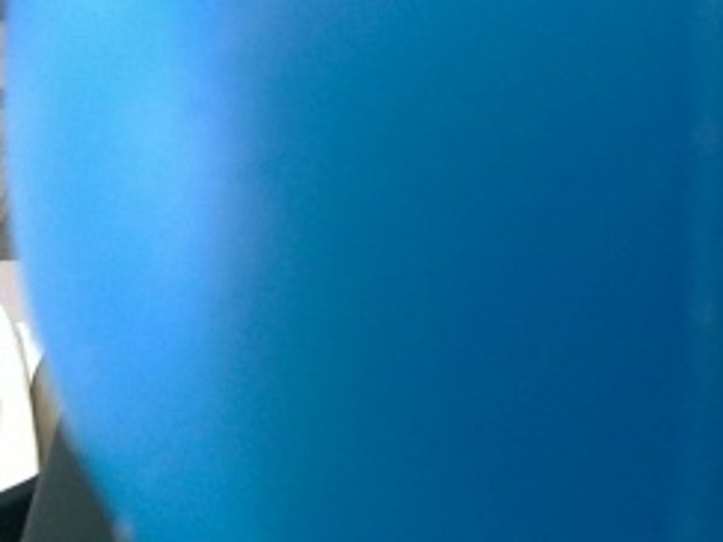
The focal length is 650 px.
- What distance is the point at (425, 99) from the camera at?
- about 3.8cm
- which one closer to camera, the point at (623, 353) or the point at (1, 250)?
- the point at (623, 353)
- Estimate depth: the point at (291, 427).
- about 4.4cm
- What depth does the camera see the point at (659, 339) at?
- about 3.8cm
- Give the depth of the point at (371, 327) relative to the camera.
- about 4.1cm
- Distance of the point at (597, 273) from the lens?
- about 3.8cm
